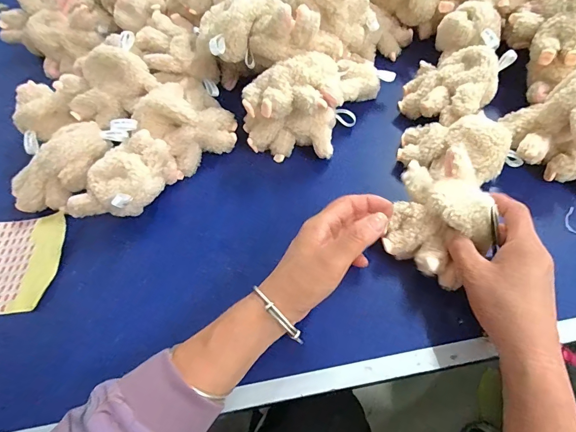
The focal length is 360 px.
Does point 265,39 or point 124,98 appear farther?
point 124,98

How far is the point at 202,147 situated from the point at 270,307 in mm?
259

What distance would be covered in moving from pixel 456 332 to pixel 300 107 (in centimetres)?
29.2

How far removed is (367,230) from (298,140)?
214 mm

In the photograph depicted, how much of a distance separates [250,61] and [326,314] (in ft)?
1.095

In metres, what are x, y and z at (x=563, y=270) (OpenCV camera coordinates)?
(0.283, 0.056, 0.346)

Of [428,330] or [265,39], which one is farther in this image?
[265,39]

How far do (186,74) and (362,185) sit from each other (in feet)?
0.974

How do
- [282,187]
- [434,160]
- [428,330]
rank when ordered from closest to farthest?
1. [428,330]
2. [434,160]
3. [282,187]

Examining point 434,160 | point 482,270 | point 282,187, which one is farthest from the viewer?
point 282,187

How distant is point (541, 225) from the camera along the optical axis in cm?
37.7

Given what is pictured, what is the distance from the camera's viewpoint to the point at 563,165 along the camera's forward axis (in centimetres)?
37.8

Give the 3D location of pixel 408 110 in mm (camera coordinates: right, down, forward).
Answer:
(161, -141, 468)

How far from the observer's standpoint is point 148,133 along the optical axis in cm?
44.2

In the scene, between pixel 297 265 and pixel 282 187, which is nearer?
pixel 297 265

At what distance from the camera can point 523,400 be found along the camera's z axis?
252 millimetres

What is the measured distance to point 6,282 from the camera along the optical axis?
43.2 centimetres

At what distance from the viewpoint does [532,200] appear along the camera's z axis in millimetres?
393

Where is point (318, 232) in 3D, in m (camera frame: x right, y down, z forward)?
(0.028, 0.014, 0.317)

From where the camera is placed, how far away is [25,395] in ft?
1.204

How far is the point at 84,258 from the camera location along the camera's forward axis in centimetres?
43.4

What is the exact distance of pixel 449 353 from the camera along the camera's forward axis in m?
0.322

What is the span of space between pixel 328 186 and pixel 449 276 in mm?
183
